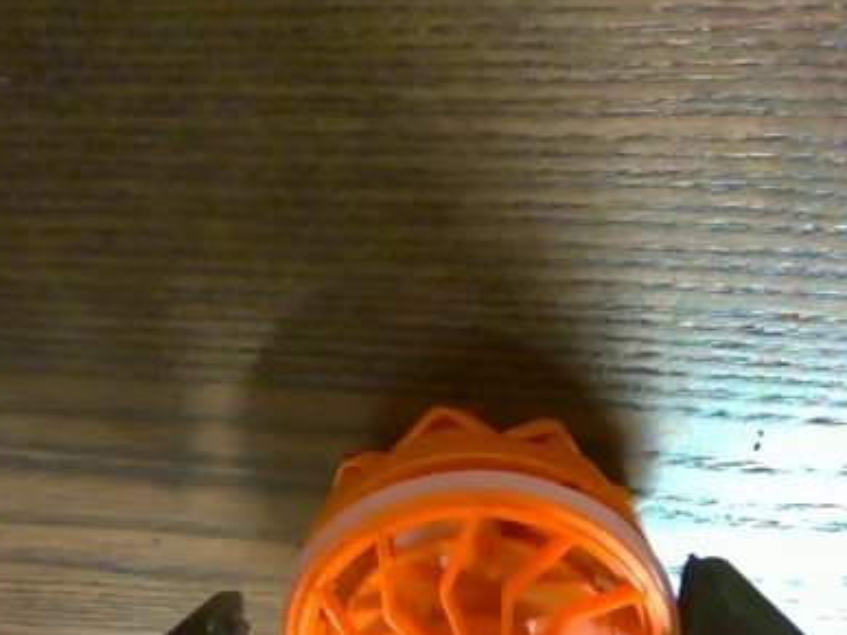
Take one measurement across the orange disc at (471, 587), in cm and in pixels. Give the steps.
Real size ≈ 4.6 cm
Edge pixels: (295, 584), (671, 591)
Size in pixels = √((671 − 295)² + (591 − 584)²) = 376 px
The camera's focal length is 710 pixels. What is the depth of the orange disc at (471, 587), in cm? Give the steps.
Distance from the camera = focal length × real size / size in pixels = 710 × 4.6 / 376 = 8.7 cm
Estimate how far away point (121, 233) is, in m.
0.098
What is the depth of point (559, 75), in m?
0.087
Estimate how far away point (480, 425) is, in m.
0.099
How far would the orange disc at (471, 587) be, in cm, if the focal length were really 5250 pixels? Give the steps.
Distance from the camera = focal length × real size / size in pixels = 5250 × 4.6 / 376 = 64.2 cm
